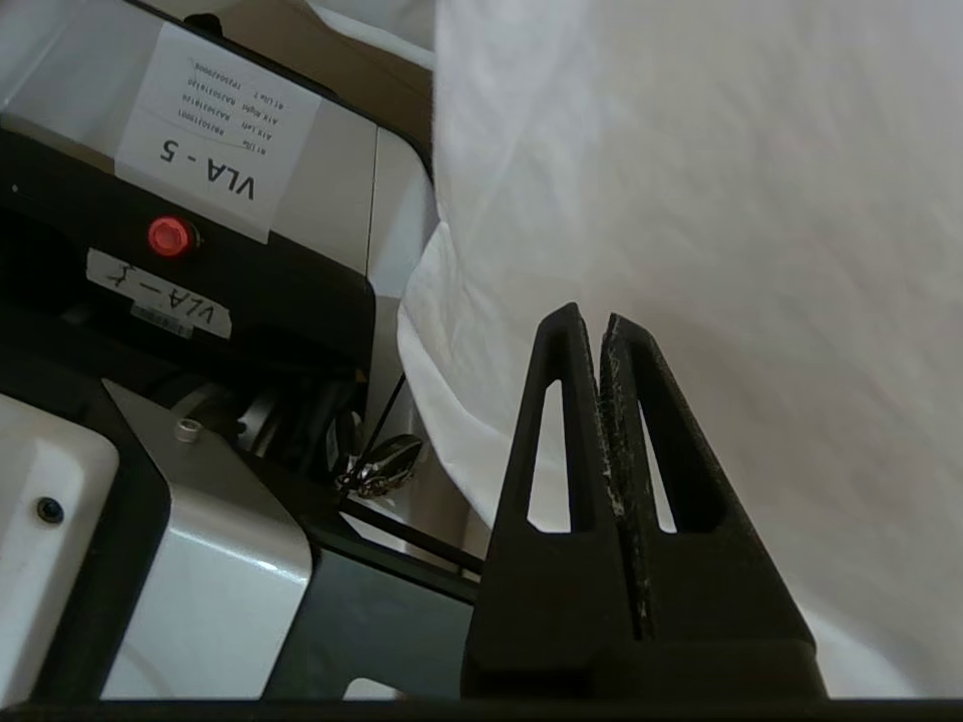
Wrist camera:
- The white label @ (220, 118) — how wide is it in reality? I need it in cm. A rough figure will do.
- 11 centimeters.
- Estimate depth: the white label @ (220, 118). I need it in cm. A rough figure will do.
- 41 centimeters.
